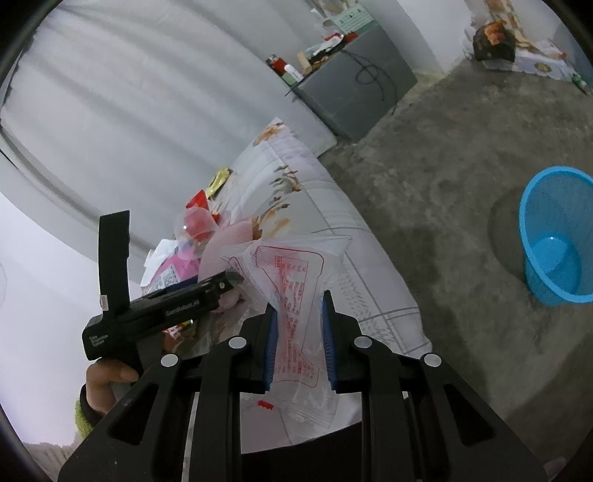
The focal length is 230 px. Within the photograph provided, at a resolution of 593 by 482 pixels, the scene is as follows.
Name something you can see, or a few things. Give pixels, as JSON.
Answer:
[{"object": "blue basket", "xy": [556, 241]}]

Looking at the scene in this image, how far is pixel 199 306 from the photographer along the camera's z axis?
161 mm

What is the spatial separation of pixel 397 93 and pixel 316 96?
442 millimetres

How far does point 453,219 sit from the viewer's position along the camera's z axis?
55.0cm

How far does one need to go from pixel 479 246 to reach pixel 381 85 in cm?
86.4

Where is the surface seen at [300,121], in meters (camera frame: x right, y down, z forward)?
(-0.008, -0.614, 1.029)

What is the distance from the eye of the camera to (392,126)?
894 millimetres

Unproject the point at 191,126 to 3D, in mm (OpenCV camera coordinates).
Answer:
(-537, -569, 907)

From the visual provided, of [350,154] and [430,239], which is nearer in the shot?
[430,239]

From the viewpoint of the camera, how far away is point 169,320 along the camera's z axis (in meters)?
0.144

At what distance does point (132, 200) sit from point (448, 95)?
5.591 feet

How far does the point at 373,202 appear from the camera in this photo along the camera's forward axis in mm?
798

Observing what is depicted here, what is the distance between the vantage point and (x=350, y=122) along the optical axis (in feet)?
3.106

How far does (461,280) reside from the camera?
47.0 centimetres

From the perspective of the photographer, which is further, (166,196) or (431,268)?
(166,196)

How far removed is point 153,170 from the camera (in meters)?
0.969

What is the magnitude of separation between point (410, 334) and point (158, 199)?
1.322 metres

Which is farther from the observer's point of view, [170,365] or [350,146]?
[350,146]
